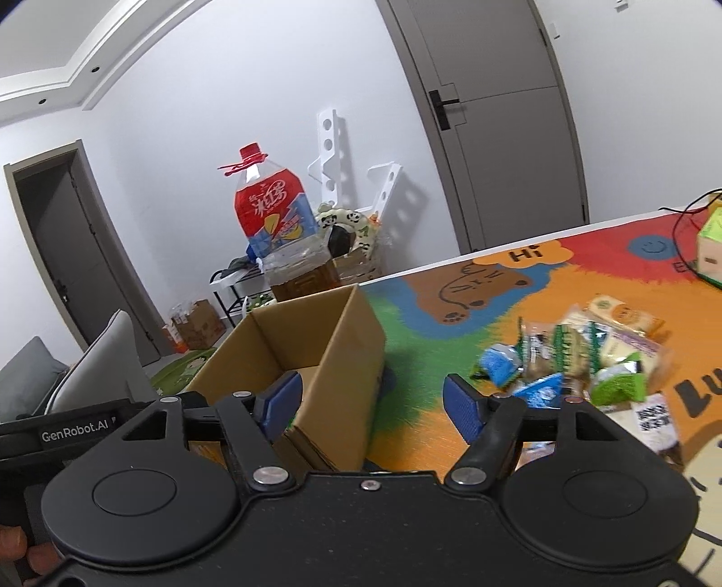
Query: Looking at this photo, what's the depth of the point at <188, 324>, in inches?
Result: 90.3 inches.
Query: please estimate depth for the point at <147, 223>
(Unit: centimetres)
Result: 214.9 centimetres.
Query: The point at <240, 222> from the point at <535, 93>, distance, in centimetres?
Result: 178.8 centimetres.
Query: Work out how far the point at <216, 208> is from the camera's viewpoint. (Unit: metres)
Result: 2.040 metres.
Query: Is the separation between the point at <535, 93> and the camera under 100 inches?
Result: Yes.
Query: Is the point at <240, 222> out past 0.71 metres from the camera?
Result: No.
